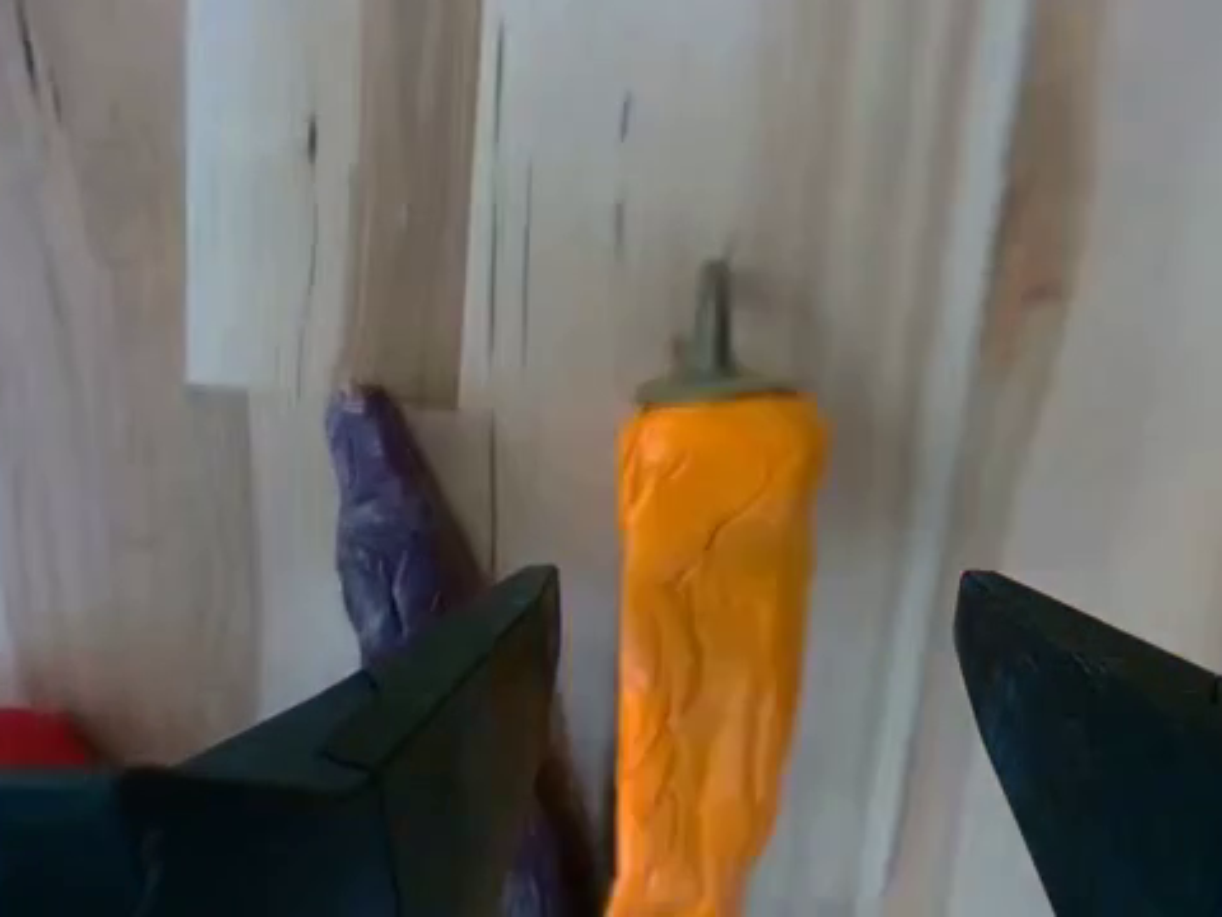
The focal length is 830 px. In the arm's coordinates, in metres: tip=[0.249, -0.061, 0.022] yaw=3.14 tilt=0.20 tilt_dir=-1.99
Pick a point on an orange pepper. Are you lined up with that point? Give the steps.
Orange pepper: at (701, 638)
Where the gripper would land: (769, 596)
Error right in the image ≈ -0.010 m
Error up in the image ≈ -0.006 m
Image right, in the arm's axes = (cos(yaw), sin(yaw)) = (cos(3.14), sin(3.14)) = (-1.000, 0.002)
Image up, in the arm's axes = (-sin(yaw), cos(yaw)) = (-0.002, -1.000)
Move = error right × image right + error up × image up = -0.010 × (-1.000, 0.002) + (-0.006) × (-0.002, -1.000) = (0.010, 0.006) m
Goal = tip + move = (0.249, -0.061) + (0.010, 0.006) = (0.259, -0.055) m
Distance to move = √(0.010² + 0.006²) = 0.012 m
Lined up (within 0.02 m)? 0.012 < 0.02, so yes
